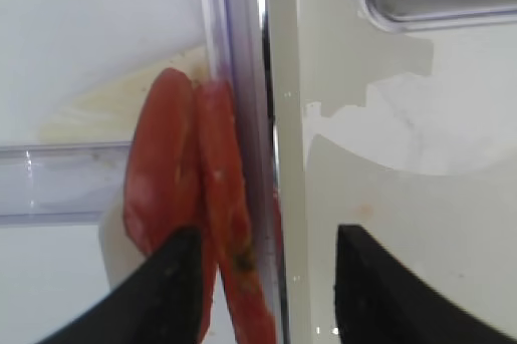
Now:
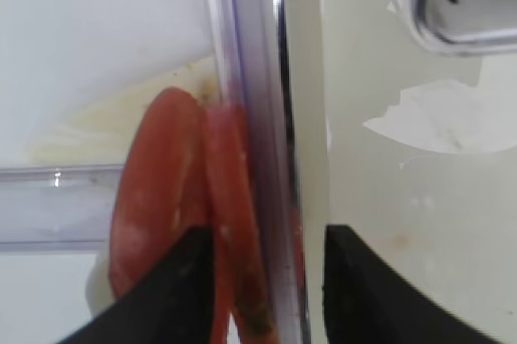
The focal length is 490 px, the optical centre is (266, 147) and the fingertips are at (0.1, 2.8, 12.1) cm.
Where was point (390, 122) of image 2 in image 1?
[357, 110]
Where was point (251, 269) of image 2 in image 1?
[239, 208]
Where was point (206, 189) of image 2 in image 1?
[199, 156]
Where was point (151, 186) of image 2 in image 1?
[156, 145]
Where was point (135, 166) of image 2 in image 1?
[142, 131]
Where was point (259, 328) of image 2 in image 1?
[243, 265]
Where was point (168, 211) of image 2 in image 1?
[171, 167]
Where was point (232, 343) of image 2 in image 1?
[217, 297]
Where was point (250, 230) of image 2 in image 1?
[238, 177]
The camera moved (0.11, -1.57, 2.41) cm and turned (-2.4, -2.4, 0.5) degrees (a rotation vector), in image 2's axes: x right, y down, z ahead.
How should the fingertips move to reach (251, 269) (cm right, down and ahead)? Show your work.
Match in image 1: (239, 208)
Lens distortion: small
With the camera's turn undone = (239, 208) rotated by (2.4, 2.4, -0.5) degrees = (260, 187)
Shift in y = 187 - 269 = -82 px
Pixels from centre = 187 - 147 = 40 px
Depth = (focal length * move down - pixels from centre * move ahead) / shift = (490 * (-1.57) - 40 * 2.41) / (-82) = (-769.3 - 96.4) / (-82) = -865.7 / (-82) = 10.6 cm
Right of the camera = (x - centre x) * depth / focal length = (251 - 266) * 10.6 / 490 = -0.3 cm
Down from the camera = (y - centre y) * depth / focal length = (269 - 147) * 10.6 / 490 = 2.6 cm
From the fingertips = (right, down, depth) - fingertips = (-0.3, 2.6, 10.6) - (0.1, 2.8, 12.1) = (-0.4, -0.2, -1.5) cm
If I closed now, would that point be between the fingertips? yes
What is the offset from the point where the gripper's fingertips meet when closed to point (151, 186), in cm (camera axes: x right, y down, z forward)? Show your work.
Match in image 1: (156, 145)
Lens distortion: small
With the camera's turn undone = (156, 145) rotated by (2.4, 2.4, -0.5) degrees = (177, 125)
Shift in y = 125 - 186 = -61 px
Pixels from centre = 125 - 147 = -22 px
Depth = (focal length * move down - pixels from centre * move ahead) / shift = (490 * (-1.57) - (-22) * 2.41) / (-61) = (-769.3 - (-53.02)) / (-61) = -716.28 / (-61) = 11.7 cm
Right of the camera = (x - centre x) * depth / focal length = (151 - 266) * 11.7 / 490 = -2.7 cm
Down from the camera = (y - centre y) * depth / focal length = (186 - 147) * 11.7 / 490 = 0.9 cm
From the fingertips = (right, down, depth) - fingertips = (-2.7, 0.9, 11.7) - (0.1, 2.8, 12.1) = (-2.8, -1.9, -0.4) cm
If I closed now, would that point be between the fingertips? no
